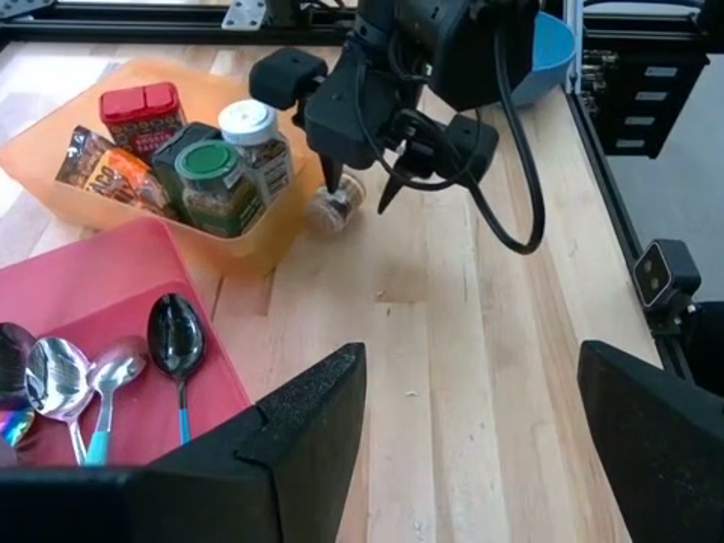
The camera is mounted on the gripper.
**Question:** To reach the pink tray at <80, 293>, which vertical direction in the picture must the spice jar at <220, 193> travel?
**Answer:** Down

**Question:** In the robot's view, is the spice jar wider than 9.9 cm?
**Answer:** No

**Question:** is the pink tray at <80, 293> left or right of the orange bin at <243, 255> in this picture?
**Answer:** Left

**Question:** What camera-frame translation would place the orange bin at <243, 255> exactly where the spice jar at <220, 193> is (left/right, up/down, forward/back)?
**Answer:** Left: 0.7 cm, up: 4.5 cm, back: 2.8 cm

